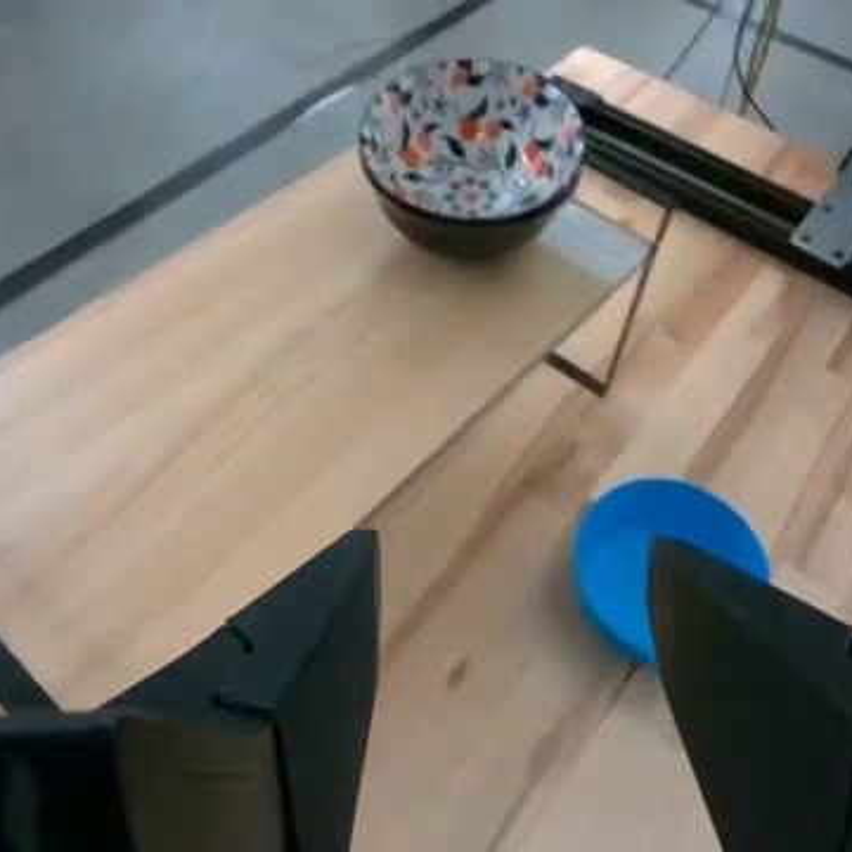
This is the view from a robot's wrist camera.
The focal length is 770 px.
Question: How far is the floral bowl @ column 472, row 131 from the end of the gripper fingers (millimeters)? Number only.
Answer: 389

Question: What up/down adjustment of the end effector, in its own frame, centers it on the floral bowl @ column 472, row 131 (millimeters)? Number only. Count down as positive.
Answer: -69

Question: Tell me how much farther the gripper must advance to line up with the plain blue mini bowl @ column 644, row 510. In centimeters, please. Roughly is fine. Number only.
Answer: 36

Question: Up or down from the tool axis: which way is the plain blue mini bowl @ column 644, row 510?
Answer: down

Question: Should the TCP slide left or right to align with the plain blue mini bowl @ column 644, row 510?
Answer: right

